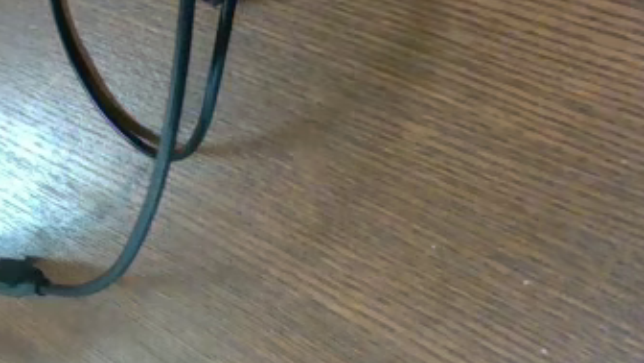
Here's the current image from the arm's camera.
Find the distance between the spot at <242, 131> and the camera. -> It's 19.7 centimetres away.
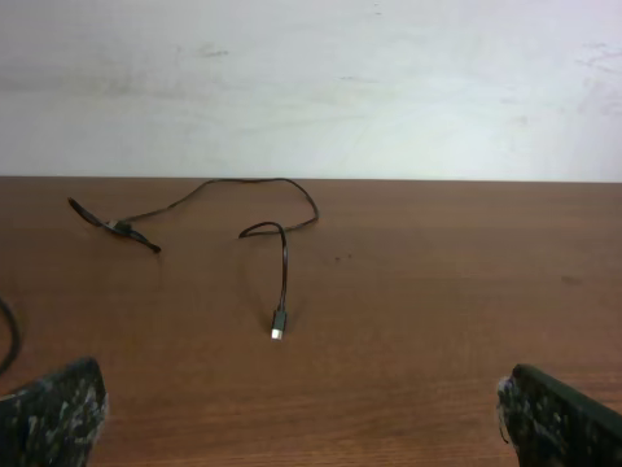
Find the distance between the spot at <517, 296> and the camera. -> It's 41.0 centimetres away.
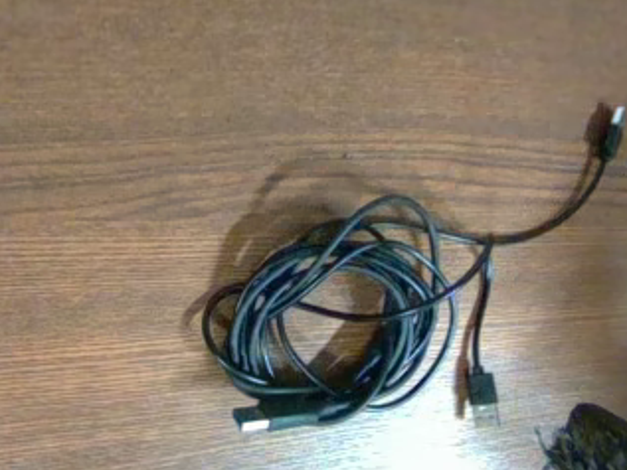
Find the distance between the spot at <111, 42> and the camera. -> It's 28.6 centimetres away.
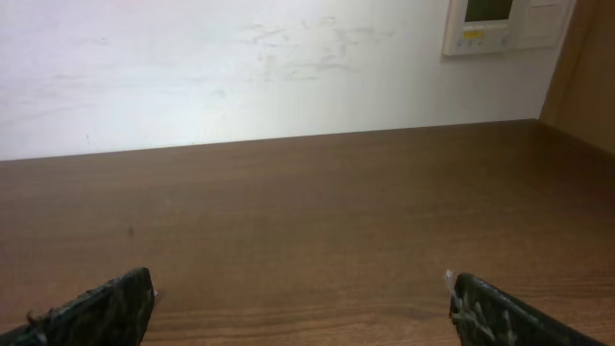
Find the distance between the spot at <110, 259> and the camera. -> It's 35.3 centimetres away.
